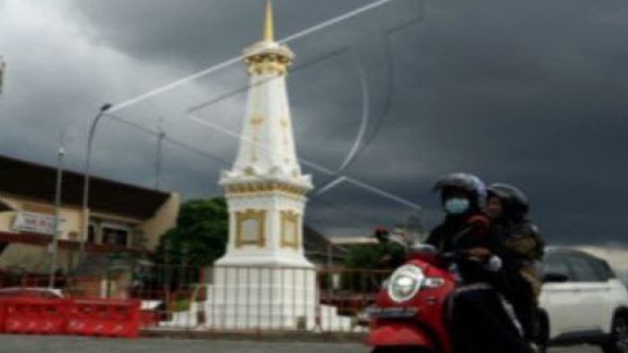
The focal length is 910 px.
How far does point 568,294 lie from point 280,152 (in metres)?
15.2

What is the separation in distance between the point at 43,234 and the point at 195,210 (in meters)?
10.5

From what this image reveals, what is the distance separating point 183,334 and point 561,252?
33.2 ft

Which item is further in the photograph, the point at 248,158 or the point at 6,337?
the point at 248,158

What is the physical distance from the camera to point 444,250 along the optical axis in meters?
6.02

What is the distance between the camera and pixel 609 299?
43.5 feet

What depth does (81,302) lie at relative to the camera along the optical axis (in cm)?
2108

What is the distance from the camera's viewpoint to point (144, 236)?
56.3 metres

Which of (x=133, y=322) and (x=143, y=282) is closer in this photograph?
(x=133, y=322)

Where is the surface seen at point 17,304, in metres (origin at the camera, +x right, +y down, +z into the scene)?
(-7.15, 3.08, 21.78)

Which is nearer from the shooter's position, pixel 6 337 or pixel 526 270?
pixel 526 270

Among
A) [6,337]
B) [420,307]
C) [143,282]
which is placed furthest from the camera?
[143,282]

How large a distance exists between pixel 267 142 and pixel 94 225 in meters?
28.6

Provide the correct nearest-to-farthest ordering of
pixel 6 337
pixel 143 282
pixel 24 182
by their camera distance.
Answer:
1. pixel 6 337
2. pixel 143 282
3. pixel 24 182

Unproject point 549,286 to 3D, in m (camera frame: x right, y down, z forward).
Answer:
(3.04, 1.41, 12.10)

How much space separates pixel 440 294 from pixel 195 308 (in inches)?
790

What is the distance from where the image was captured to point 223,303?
24.7 metres

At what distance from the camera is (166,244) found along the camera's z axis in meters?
53.0

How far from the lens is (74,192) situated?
50.5 meters

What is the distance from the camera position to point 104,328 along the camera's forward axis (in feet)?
67.9

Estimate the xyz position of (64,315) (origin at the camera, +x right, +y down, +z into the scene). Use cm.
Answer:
(-588, 326, 2130)

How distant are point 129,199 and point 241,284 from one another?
30587mm

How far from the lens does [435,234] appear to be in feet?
20.1
